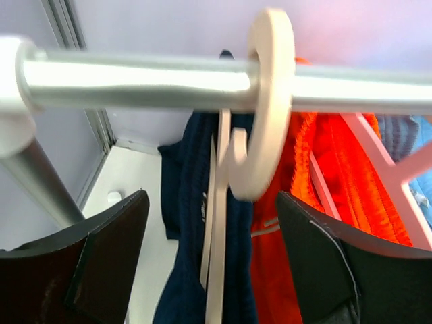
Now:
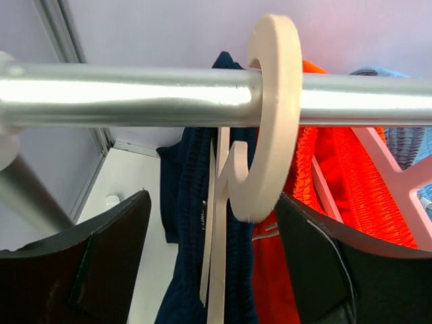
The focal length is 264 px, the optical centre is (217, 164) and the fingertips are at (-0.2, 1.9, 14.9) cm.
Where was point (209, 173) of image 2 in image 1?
[210, 166]
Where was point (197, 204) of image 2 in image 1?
[198, 195]
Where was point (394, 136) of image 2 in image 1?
[390, 135]
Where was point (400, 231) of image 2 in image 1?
[394, 225]
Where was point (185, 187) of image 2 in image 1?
[187, 178]
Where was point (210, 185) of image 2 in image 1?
[211, 177]
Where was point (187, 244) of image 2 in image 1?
[188, 232]
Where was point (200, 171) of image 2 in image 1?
[201, 164]
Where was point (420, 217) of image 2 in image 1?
[414, 212]
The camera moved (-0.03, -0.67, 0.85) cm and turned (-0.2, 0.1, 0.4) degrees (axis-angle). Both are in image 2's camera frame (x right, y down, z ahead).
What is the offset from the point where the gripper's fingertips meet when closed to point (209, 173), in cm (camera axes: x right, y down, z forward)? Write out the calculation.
Match in image 1: (210, 166)
Lens distortion: small
Without the rotation = (210, 166) rotated by (0.2, -0.1, -0.4) degrees = (210, 165)
Shift in y = 165 - 173 = -8 px, too small to triangulate
Depth: about 19.0 cm
Right of the camera = (x - centre x) * depth / focal length = (209 - 217) * 19.0 / 264 = -0.6 cm
Down from the camera = (y - centre y) * depth / focal length = (173 - 164) * 19.0 / 264 = 0.6 cm
Offset = (right, down, depth) - fingertips = (-0.6, 0.6, 19.0) - (-0.2, 1.9, 14.9) = (-0.4, -1.3, 4.1) cm
Would closing now pinch that exact spot? no
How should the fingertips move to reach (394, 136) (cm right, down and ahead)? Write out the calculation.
Match in image 1: (390, 135)
Lens distortion: small
Without the rotation = (390, 135) rotated by (0.2, -0.1, -0.4) degrees = (389, 133)
Shift in x = 389 - 394 = -5 px, too small to triangulate
Depth: about 30.2 cm
Right of the camera: about 20.6 cm
Down from the camera: about -3.2 cm
Offset = (right, down, depth) - fingertips = (20.6, -3.2, 30.2) - (-0.2, 1.9, 14.9) = (20.8, -5.1, 15.3) cm
Would closing now pinch that exact spot? no
